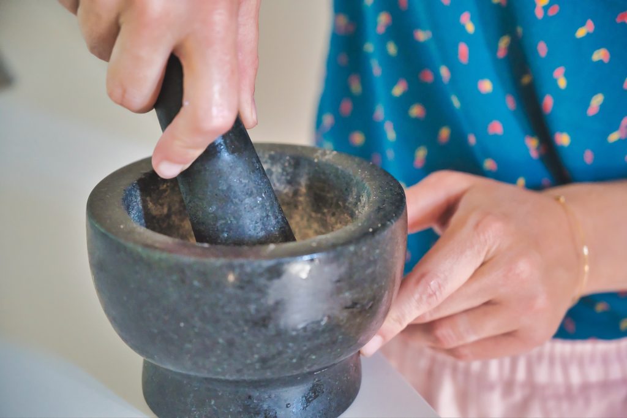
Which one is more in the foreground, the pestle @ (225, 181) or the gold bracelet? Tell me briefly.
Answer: the pestle
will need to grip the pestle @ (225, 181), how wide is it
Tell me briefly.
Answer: Just about 39 mm.
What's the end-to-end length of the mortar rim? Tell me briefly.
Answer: 135 mm.
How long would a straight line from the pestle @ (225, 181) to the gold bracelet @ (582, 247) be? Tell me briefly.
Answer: Around 233 mm.
